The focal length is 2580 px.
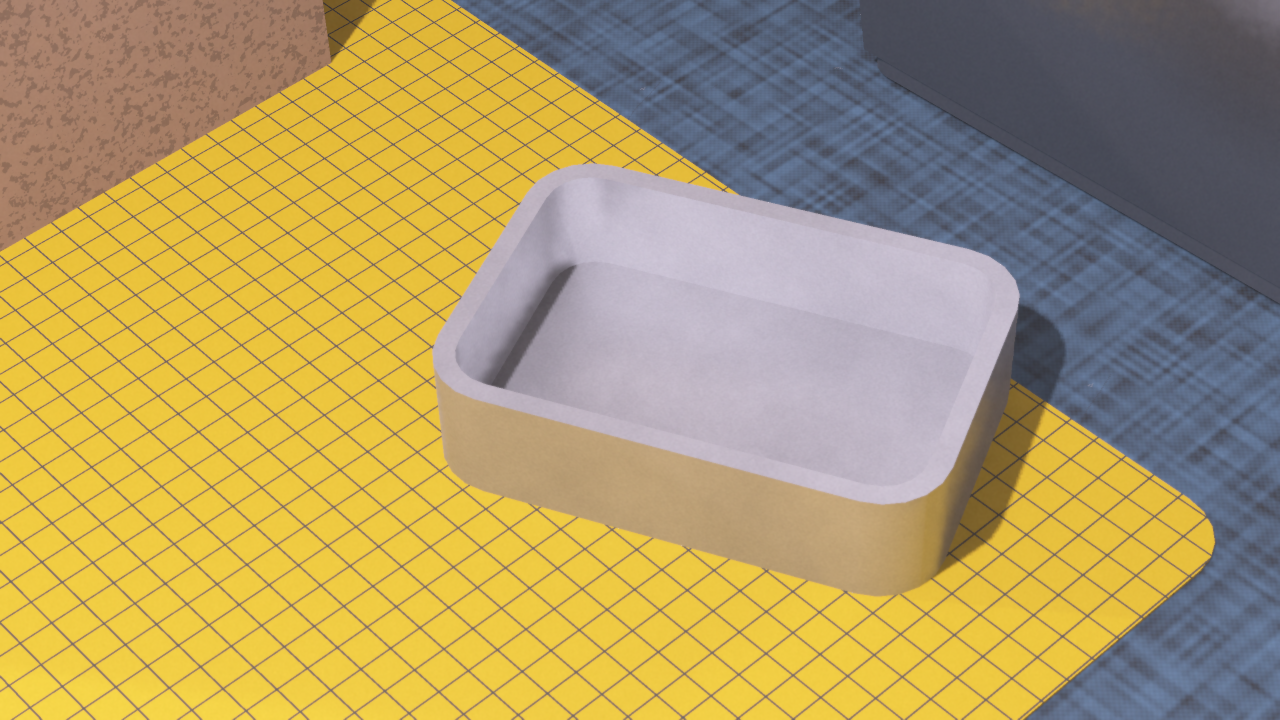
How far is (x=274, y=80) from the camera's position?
77.9cm

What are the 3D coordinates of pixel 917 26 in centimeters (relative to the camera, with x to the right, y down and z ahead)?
(8.0, -9.7, 74.9)

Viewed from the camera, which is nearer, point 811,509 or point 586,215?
point 811,509

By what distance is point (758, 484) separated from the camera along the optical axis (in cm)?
62.3

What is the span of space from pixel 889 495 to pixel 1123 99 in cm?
15.0

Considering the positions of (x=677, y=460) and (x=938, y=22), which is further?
(x=938, y=22)

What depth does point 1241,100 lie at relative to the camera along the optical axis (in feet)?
2.168

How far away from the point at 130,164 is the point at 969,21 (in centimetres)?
24.6

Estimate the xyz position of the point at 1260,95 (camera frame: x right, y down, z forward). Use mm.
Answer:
(157, -67, 654)

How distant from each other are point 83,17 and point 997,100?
0.259 meters

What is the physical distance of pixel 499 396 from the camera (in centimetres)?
64.2

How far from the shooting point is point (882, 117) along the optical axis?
769 millimetres

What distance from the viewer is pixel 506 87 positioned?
782mm

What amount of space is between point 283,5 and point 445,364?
166 mm

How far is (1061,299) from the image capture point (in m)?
0.711

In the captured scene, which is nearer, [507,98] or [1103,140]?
[1103,140]

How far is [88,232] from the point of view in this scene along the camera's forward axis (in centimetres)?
74.0
